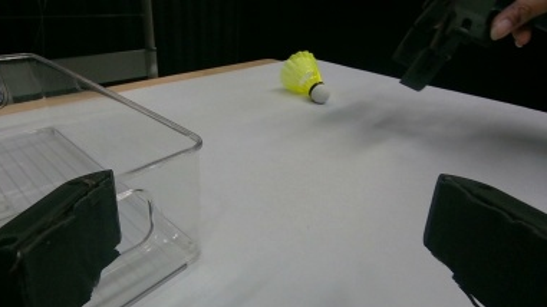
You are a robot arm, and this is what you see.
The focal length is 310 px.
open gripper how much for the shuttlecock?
0.056 m

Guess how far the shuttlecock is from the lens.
0.456 m

